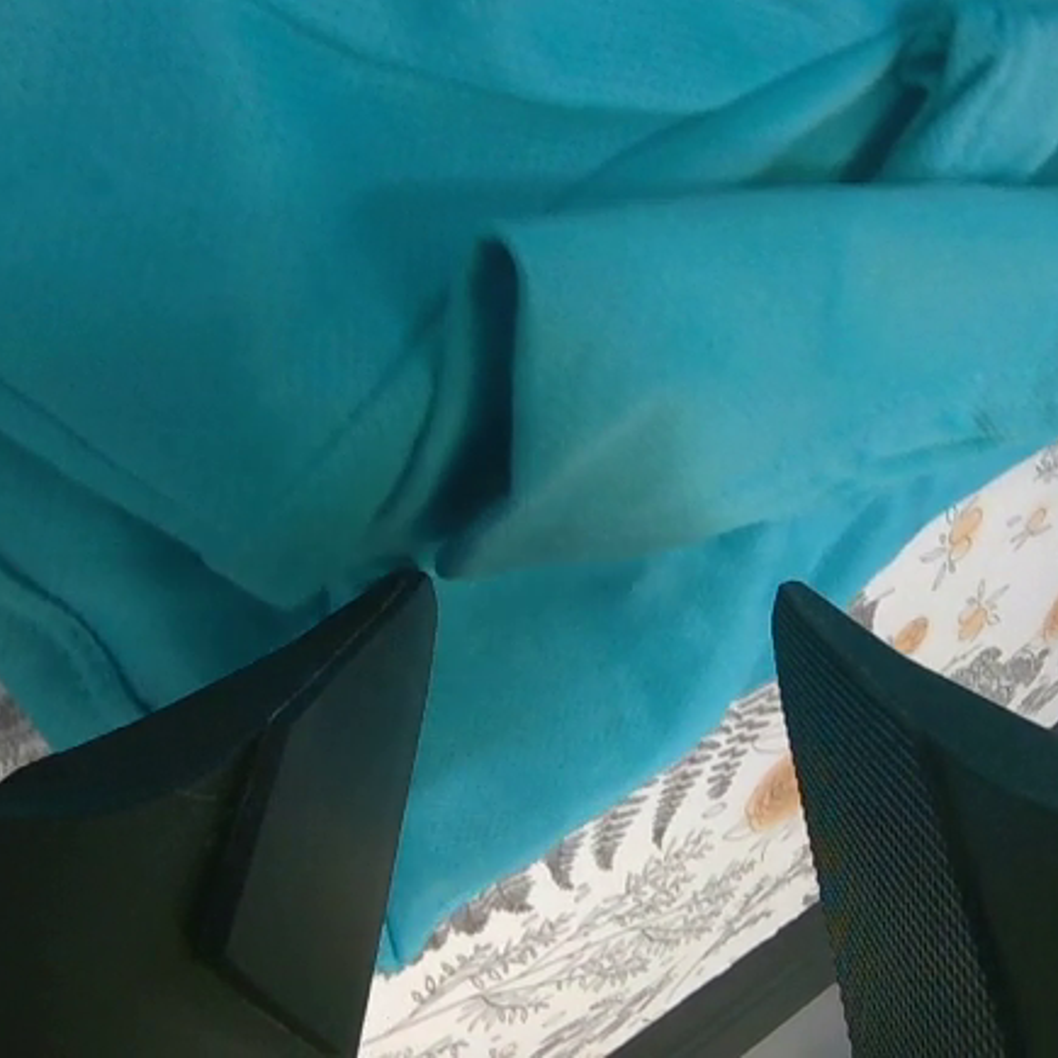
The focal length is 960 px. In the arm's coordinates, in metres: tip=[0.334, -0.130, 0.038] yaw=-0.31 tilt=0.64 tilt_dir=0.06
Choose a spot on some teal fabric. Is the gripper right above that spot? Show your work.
Teal fabric: pixel (599, 256)
Going straight down, the gripper lands at: (573, 576)
Gap right in the image ≈ -0.001 m
Gap up in the image ≈ 0.059 m
Image right, in the arm's axes = (cos(yaw), sin(yaw)) = (cos(-0.31), sin(-0.31)) = (0.952, -0.305)
Image up, in the arm's axes = (-sin(yaw), cos(yaw)) = (0.305, 0.952)
Move = gap right × image right + gap up × image up = -0.001 × (0.952, -0.305) + 0.059 × (0.305, 0.952) = (0.017, 0.056) m
Goal = tip + move = (0.334, -0.130) + (0.017, 0.056) = (0.351, -0.074) m
Distance to move = √(0.017² + 0.056²) = 0.059 m
Lined up (within 0.02 m)? 0.059 ≥ 0.02, so no
